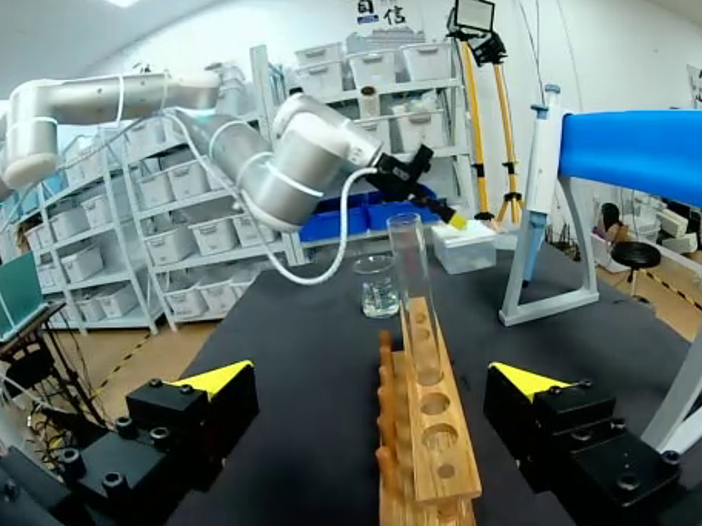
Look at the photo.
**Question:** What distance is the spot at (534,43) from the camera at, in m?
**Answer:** About 1.86 meters.

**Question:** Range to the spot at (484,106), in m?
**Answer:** About 2.07 meters.

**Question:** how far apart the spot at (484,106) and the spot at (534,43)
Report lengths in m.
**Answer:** About 0.81 meters.

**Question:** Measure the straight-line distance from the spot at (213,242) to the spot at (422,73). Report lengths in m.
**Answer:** About 1.71 meters.

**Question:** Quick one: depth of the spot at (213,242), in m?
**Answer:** About 2.07 meters.

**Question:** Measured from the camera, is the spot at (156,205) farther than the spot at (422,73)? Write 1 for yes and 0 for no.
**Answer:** 1

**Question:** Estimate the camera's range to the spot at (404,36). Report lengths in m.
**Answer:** About 1.95 meters.

